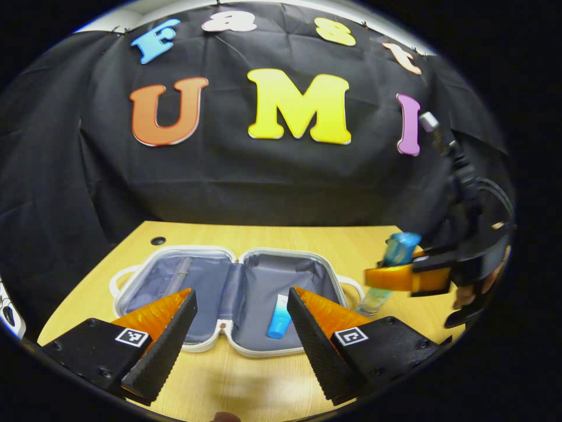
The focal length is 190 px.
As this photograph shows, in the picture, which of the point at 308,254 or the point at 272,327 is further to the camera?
the point at 308,254

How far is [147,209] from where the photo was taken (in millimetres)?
618

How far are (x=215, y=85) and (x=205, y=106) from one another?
0.098m

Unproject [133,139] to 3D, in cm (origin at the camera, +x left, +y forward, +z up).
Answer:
(53.0, 49.2, 31.2)

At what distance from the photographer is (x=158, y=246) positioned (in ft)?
1.644

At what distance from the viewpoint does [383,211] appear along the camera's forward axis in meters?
0.746

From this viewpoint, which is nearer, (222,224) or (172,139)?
(172,139)

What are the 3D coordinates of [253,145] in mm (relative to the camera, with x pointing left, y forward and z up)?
(84, 574, 242)

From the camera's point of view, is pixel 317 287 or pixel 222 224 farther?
pixel 222 224

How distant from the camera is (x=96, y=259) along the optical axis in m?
0.509

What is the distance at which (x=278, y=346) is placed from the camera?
25.2 cm

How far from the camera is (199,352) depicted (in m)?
0.208

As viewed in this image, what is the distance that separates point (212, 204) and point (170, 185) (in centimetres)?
17.7

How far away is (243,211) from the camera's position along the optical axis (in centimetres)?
67.6

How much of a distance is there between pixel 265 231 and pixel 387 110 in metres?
0.723

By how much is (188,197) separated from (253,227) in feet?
0.895

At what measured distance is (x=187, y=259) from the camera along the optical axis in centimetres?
39.4

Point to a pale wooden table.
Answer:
[247, 375]
